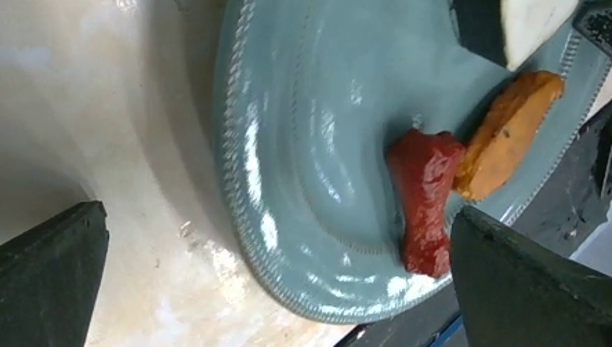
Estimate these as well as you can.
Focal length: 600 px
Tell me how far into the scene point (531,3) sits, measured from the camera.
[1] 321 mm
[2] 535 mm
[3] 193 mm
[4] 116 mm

3

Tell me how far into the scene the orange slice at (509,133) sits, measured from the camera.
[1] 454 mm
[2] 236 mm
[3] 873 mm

2

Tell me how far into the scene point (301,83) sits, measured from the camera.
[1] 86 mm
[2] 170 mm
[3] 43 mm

2

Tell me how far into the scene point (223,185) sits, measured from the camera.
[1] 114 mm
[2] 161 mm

2

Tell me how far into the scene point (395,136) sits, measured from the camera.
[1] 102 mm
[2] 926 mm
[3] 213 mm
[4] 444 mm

3

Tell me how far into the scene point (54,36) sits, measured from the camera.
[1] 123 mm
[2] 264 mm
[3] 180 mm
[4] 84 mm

1

